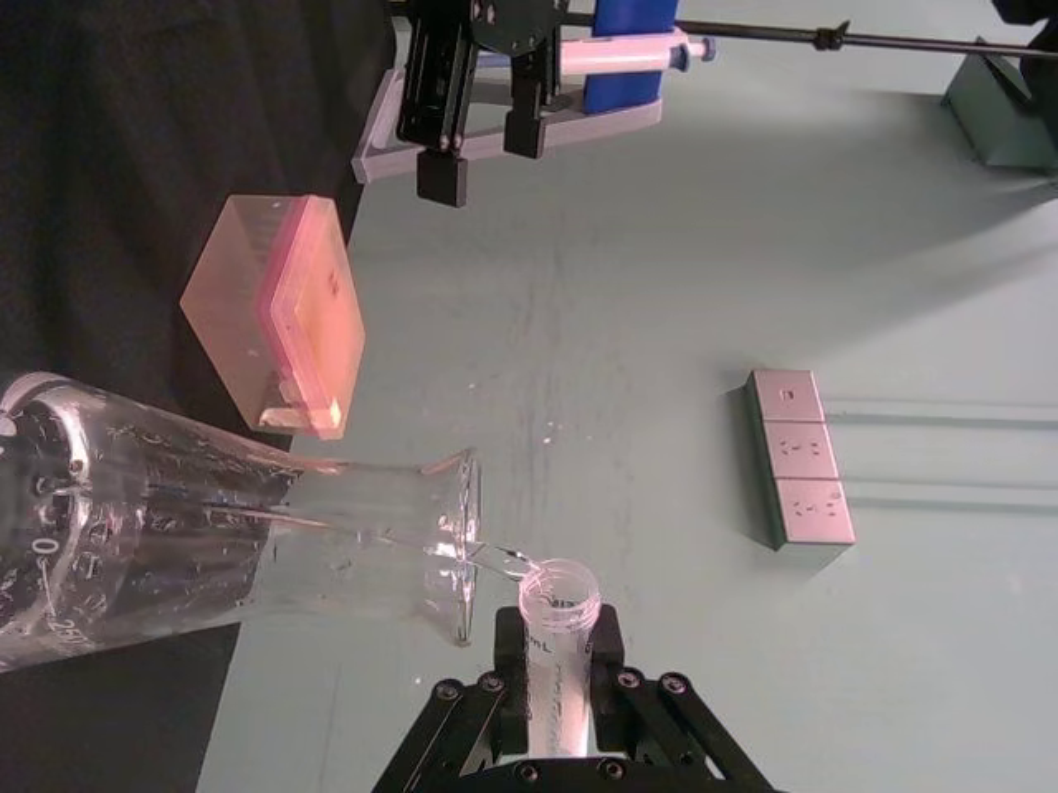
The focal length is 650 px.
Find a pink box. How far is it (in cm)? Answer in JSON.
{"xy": [270, 306], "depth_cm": 29.7}
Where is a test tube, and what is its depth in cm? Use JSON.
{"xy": [559, 602], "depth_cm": 14.8}
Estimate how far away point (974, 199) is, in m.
1.158
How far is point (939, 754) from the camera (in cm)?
68.0
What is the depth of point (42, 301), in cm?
21.6
